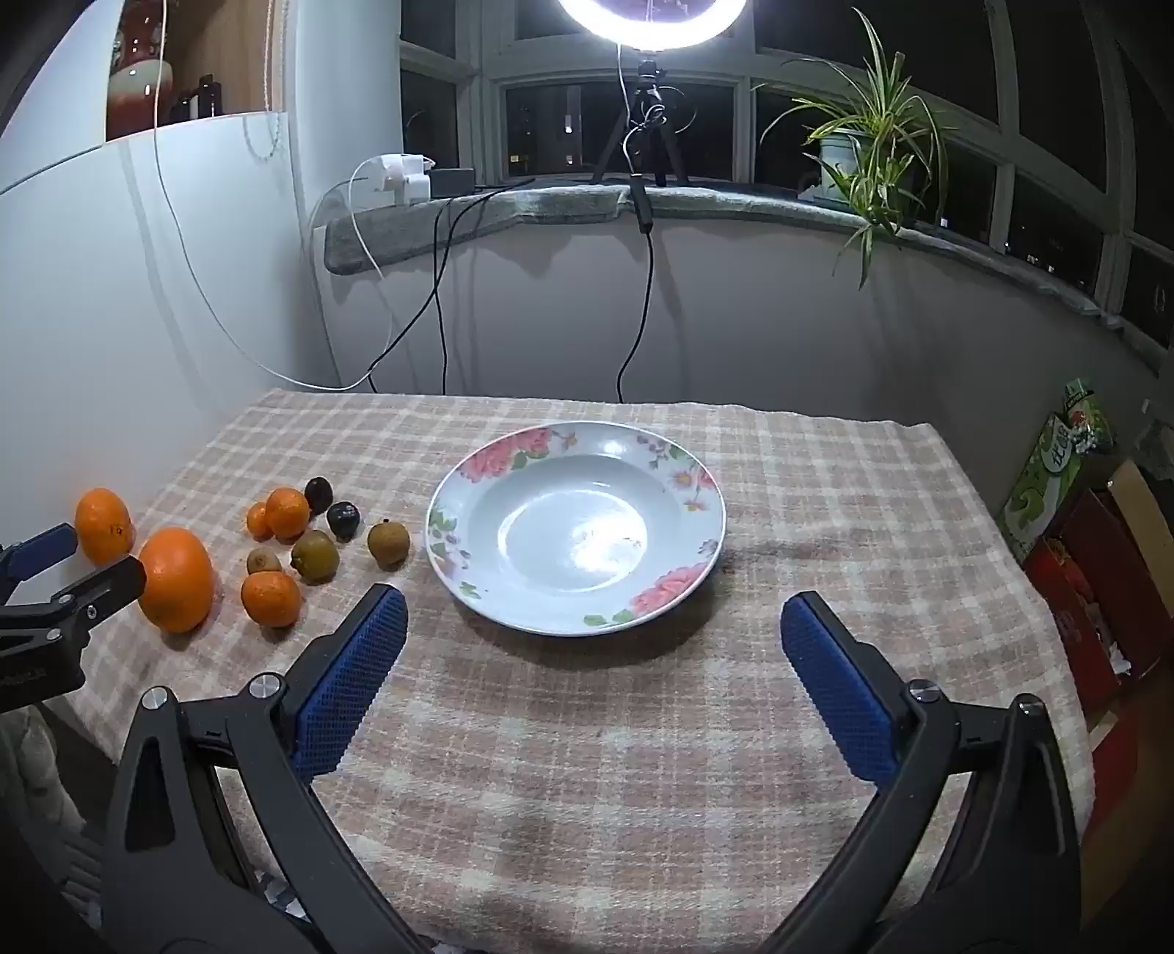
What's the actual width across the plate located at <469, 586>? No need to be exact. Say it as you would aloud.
Seventeen centimetres.

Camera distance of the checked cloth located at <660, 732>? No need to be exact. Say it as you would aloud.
Eighteen centimetres.

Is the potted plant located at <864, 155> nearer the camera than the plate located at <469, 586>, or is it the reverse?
The plate.

